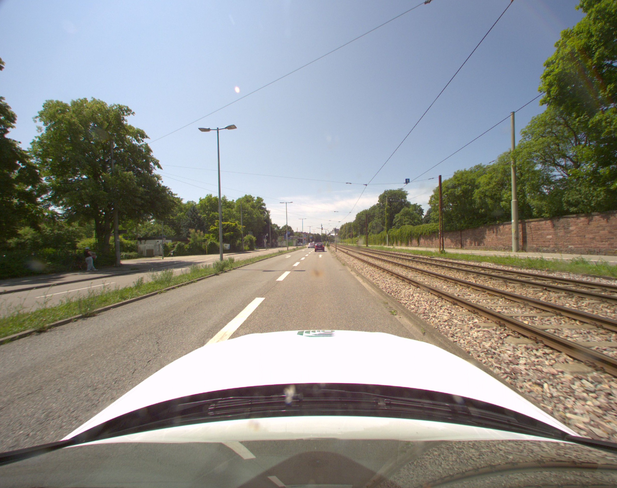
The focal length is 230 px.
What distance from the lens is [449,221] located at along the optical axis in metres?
26.7

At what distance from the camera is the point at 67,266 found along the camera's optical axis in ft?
53.3

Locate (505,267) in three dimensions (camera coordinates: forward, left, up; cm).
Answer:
(1076, -898, -116)

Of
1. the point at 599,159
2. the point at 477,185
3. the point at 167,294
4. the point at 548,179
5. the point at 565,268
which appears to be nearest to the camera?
the point at 167,294

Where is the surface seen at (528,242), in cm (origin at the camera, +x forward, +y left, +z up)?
(1685, -1573, 1)

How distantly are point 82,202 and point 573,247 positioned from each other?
3306 centimetres

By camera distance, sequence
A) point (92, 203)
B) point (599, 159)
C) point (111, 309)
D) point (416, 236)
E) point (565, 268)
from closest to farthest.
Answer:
point (111, 309) < point (565, 268) < point (599, 159) < point (92, 203) < point (416, 236)

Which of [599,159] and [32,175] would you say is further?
[32,175]

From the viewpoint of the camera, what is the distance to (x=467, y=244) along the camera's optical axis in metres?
23.8

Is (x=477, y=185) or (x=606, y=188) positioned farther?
(x=477, y=185)

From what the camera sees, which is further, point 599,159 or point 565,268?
point 599,159

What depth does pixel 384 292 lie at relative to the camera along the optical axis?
6310 millimetres

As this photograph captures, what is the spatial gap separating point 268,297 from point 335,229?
94.9 feet

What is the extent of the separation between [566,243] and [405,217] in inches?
1445

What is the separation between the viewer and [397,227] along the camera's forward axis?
48150 mm

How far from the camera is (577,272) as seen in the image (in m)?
8.31

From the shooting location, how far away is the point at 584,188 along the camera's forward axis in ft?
41.6

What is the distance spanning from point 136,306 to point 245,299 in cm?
268

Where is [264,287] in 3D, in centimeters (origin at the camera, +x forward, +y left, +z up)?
(768, 161, -147)

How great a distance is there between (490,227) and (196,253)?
3983 cm

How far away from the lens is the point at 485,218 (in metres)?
21.4

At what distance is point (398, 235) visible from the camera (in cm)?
4352

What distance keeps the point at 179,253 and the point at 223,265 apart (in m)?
30.2
